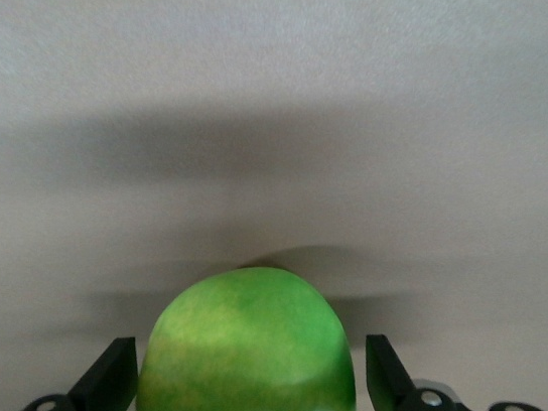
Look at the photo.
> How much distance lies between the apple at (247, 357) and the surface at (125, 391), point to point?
5.3 centimetres
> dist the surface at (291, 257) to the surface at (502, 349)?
10.9 centimetres
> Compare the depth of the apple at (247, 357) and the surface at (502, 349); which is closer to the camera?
the apple at (247, 357)
